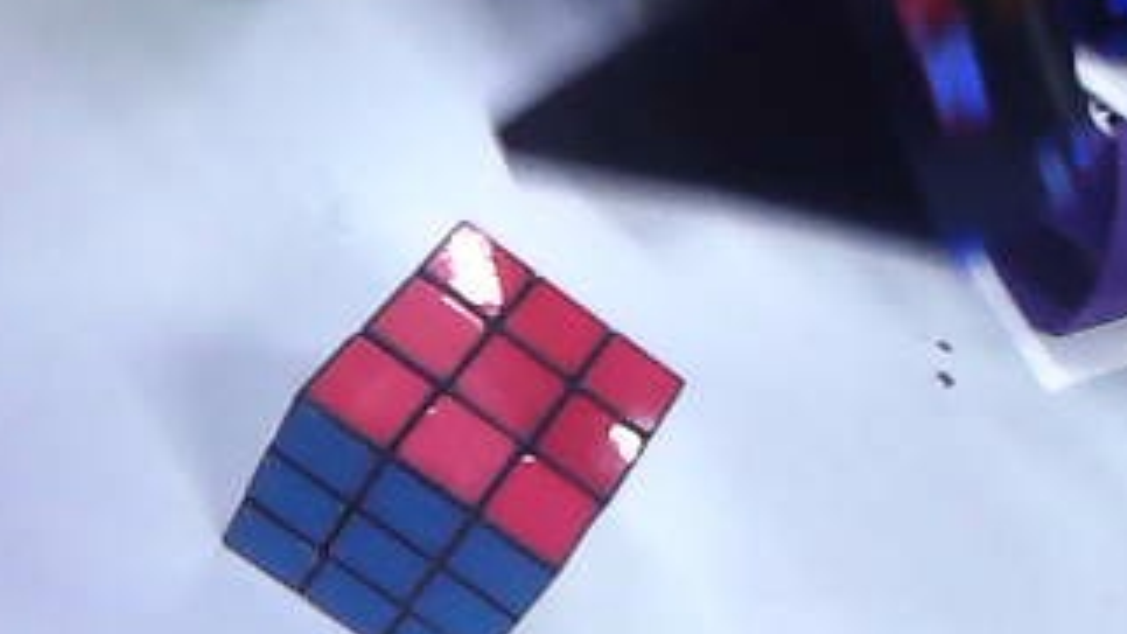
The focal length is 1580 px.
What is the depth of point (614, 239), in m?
0.414
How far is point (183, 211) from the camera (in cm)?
35.4
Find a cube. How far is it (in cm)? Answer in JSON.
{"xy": [435, 474], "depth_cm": 27.5}
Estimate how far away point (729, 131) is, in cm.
23.2
